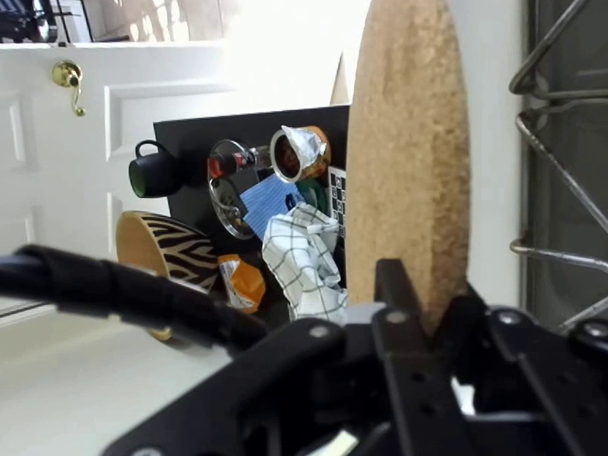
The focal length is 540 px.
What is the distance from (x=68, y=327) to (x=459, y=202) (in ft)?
4.613

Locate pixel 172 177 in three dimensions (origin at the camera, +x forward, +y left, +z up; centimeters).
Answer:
(123.8, 30.0, 11.5)

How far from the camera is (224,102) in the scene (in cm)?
163.0

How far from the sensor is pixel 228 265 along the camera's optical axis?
1.171m

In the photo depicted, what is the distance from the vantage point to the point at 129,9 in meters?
2.935

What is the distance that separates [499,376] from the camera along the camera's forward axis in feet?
0.358

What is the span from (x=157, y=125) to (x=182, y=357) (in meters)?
0.560

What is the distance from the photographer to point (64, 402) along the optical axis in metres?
1.060

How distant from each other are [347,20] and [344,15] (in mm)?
22

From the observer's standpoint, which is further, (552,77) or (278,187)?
(278,187)

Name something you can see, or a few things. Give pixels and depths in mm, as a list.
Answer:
- dark side table (259, 128): 979 mm
- board (408, 124): 162 mm

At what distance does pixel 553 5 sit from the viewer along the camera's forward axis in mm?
386

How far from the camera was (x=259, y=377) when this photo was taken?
102mm

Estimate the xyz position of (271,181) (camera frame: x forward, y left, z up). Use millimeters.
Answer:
(969, 57, 84)

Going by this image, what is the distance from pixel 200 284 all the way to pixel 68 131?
0.545 meters

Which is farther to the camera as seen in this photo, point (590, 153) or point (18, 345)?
point (18, 345)

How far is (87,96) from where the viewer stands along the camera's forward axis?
1.359m

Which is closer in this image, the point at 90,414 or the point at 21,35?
the point at 90,414
